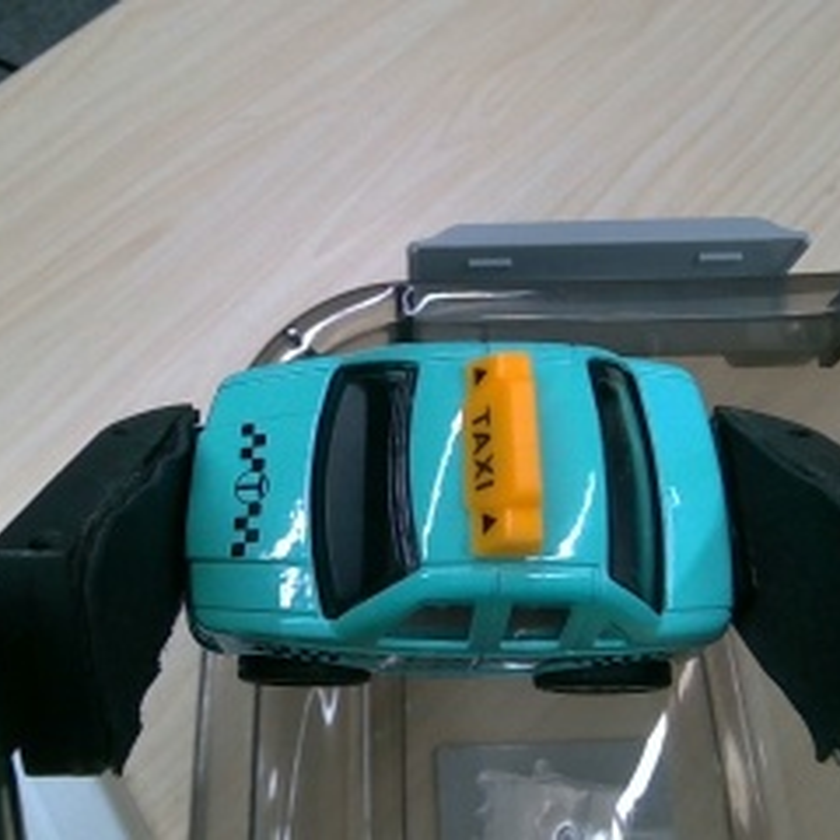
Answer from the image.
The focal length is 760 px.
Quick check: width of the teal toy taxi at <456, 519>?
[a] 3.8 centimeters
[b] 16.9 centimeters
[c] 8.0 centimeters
[a]
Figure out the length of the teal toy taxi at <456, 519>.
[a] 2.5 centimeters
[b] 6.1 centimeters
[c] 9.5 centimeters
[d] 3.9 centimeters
[b]
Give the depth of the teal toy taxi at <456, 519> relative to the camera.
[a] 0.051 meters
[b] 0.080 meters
[b]
